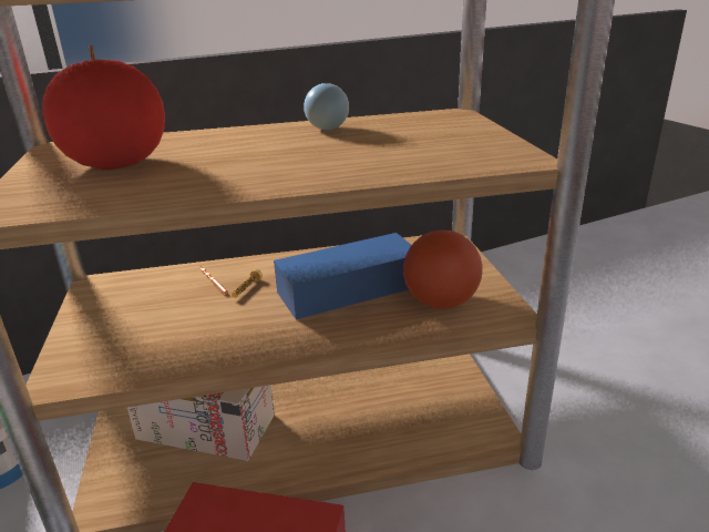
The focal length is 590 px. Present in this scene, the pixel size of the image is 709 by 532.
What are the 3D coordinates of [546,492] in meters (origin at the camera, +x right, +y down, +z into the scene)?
(0.168, 0.198, 0.516)

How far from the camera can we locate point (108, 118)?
0.402 metres

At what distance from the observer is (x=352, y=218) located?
3.162ft

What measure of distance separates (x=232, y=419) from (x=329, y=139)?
258mm

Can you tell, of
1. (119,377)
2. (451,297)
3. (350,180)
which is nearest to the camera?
(350,180)

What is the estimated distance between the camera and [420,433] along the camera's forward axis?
1.850 feet

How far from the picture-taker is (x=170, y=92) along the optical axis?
0.761 meters

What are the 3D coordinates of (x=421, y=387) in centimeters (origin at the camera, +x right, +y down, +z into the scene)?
(7.1, 12.8, 62.4)

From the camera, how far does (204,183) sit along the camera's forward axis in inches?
16.23

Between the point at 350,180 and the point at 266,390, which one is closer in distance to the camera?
the point at 350,180

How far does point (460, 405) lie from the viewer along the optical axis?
1.962 ft

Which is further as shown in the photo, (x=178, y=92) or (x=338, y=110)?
(x=178, y=92)

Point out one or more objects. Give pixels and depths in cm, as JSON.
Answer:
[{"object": "ball", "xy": [326, 106], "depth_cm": 50.1}, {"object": "block", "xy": [341, 275], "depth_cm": 50.2}]

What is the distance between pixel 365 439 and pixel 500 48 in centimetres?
68.8

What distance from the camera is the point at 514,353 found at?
0.696m

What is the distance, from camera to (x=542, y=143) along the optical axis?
1.078 metres

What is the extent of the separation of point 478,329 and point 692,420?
0.280m

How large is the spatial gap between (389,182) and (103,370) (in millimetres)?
257
